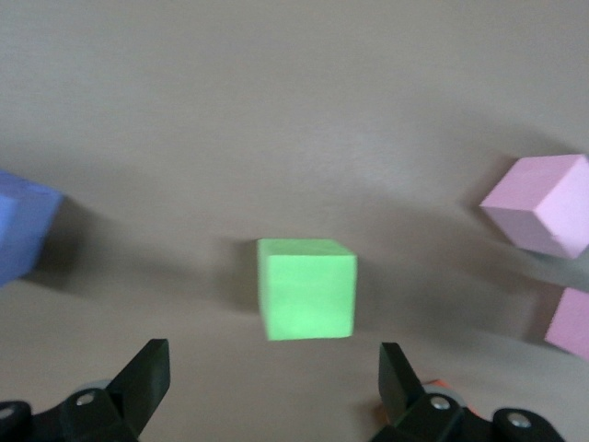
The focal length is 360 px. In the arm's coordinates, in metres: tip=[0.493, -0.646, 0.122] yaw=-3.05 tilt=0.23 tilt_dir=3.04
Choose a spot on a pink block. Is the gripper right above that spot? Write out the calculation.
Pink block: pixel (538, 204)
Going straight down, the gripper lands at: (249, 282)
Error right in the picture ≈ 0.216 m
Error up in the picture ≈ 0.059 m
Picture right, in the arm's axes = (cos(yaw), sin(yaw)) = (cos(-3.05), sin(-3.05)) = (-0.996, -0.091)
Picture up, in the arm's axes = (-sin(yaw), cos(yaw)) = (0.091, -0.996)
Move = error right × picture right + error up × picture up = 0.216 × (-0.996, -0.091) + 0.059 × (0.091, -0.996) = (-0.210, -0.078) m
Target = tip + move = (0.493, -0.646) + (-0.210, -0.078) = (0.283, -0.724) m
Distance to move = √((-0.210)² + (-0.078)²) = 0.224 m
Lined up (within 0.02 m)? 0.224 ≥ 0.02, so no
